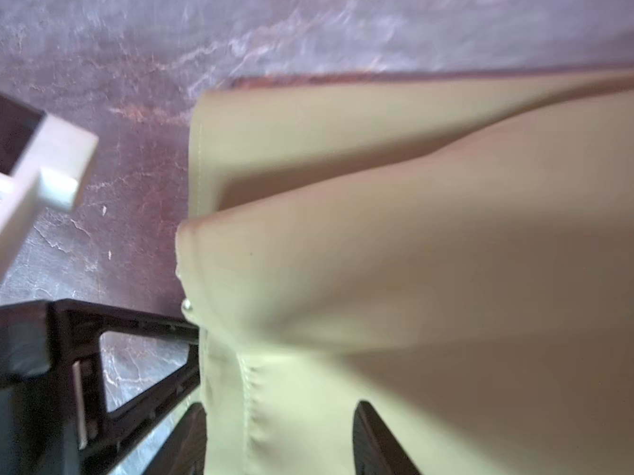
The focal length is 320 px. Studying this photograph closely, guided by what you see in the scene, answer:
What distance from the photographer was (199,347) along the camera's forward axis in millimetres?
155

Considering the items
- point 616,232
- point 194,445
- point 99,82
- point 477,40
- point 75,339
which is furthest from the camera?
point 99,82

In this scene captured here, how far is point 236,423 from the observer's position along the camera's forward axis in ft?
0.48

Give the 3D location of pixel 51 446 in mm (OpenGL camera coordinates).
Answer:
(-88, -65, -95)

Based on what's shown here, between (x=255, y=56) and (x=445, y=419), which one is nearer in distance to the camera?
(x=445, y=419)

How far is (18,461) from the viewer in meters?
0.08

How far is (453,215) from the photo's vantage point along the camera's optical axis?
0.14 meters

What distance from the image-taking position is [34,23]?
0.23 metres

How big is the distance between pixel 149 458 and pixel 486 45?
26.2 cm

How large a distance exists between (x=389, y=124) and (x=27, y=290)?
269 millimetres

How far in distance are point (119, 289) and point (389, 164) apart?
0.17 m

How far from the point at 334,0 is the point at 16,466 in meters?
0.22

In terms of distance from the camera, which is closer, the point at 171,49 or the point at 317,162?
the point at 317,162

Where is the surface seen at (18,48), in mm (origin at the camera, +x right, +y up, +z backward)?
(-250, 149, -237)

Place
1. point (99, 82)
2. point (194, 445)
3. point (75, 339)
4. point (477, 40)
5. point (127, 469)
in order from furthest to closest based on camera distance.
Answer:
point (99, 82) > point (127, 469) > point (477, 40) > point (75, 339) > point (194, 445)

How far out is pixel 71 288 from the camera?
200mm

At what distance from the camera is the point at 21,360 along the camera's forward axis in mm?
82

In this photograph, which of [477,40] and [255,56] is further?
[255,56]

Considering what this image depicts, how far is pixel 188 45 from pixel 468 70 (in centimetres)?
15.7

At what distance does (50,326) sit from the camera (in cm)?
9.5

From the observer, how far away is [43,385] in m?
0.10

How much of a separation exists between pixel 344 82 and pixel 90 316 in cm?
15.2

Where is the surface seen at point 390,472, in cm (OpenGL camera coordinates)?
(1.5, -4.6, -7.0)
